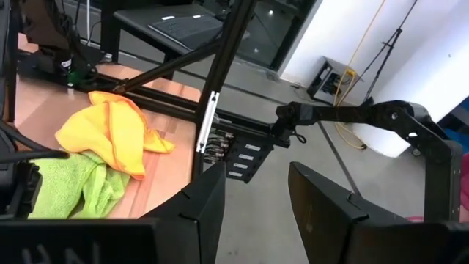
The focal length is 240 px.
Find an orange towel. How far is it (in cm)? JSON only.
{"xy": [106, 129], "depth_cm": 47.0}
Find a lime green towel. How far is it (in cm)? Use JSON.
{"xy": [78, 175], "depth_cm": 38.8}
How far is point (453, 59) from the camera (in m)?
2.27
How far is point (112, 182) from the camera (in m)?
0.41
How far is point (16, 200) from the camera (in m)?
0.20
